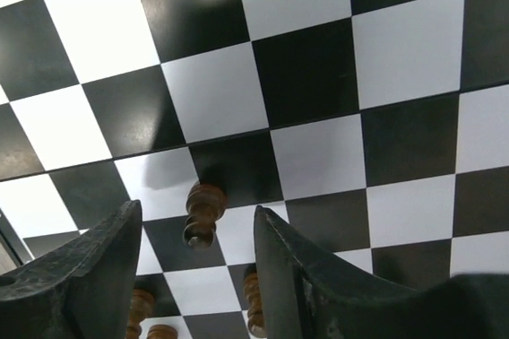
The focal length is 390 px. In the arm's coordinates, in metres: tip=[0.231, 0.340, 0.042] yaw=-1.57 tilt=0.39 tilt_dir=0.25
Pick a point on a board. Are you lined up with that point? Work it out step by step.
Board: pixel (347, 84)
Spot straight below the gripper: (194, 212)
Error right in the picture ≈ 0.050 m
Error up in the picture ≈ 0.050 m
Picture right, in the arm's axes = (cos(yaw), sin(yaw)) = (cos(-1.57), sin(-1.57)) = (0.001, -1.000)
Picture up, in the arm's axes = (-sin(yaw), cos(yaw)) = (1.000, 0.001)
Move = error right * picture right + error up * picture up = 0.050 * (0.001, -1.000) + 0.050 * (1.000, 0.001) = (0.050, -0.050) m
New position = tip + move = (0.231, 0.340) + (0.050, -0.050) = (0.281, 0.290) m
Distance to move = sqrt(0.050^2 + (-0.050)^2) = 0.071 m
Lined up (within 0.02 m)? 0.071 >= 0.02, so no
